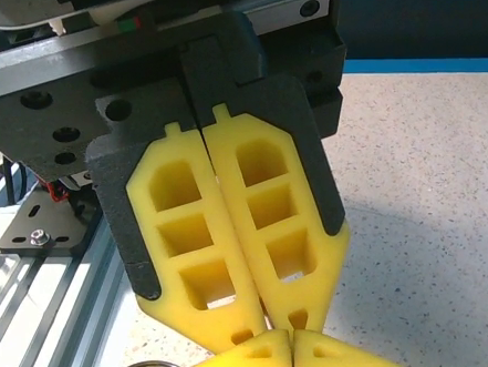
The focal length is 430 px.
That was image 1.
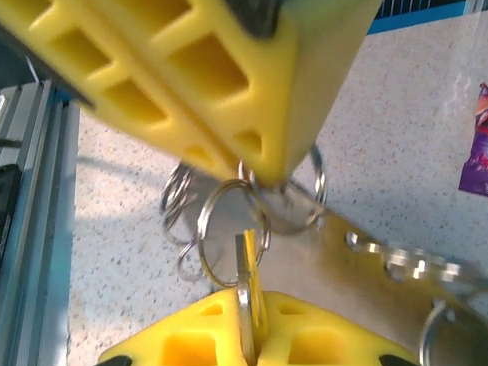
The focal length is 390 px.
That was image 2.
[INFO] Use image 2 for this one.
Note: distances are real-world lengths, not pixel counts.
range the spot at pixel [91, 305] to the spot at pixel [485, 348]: 246 millimetres
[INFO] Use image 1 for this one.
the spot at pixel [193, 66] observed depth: 106 millimetres
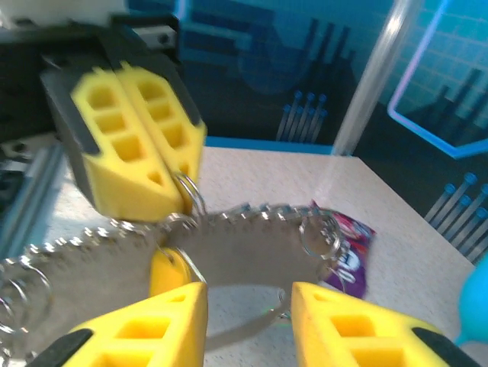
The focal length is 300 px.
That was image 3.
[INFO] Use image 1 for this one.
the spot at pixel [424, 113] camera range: 509 millimetres
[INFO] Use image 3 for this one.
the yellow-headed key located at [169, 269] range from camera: 116 millimetres
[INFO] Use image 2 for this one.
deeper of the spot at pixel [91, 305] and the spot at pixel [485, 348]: The spot at pixel [91, 305]
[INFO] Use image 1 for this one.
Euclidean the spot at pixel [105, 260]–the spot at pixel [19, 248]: 67 millimetres
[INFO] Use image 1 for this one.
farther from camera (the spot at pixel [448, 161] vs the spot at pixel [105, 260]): The spot at pixel [448, 161]
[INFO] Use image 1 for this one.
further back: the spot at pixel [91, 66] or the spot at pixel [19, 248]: The spot at pixel [19, 248]
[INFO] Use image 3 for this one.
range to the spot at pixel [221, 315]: 353 millimetres
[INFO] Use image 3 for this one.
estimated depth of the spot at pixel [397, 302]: 432 millimetres
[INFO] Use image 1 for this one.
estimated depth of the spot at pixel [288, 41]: 134 millimetres
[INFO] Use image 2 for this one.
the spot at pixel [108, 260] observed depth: 300 millimetres
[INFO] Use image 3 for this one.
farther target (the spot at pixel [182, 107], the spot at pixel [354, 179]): The spot at pixel [354, 179]
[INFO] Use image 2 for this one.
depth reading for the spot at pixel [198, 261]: 291 millimetres
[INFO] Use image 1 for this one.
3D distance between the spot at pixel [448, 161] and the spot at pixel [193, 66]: 394 millimetres
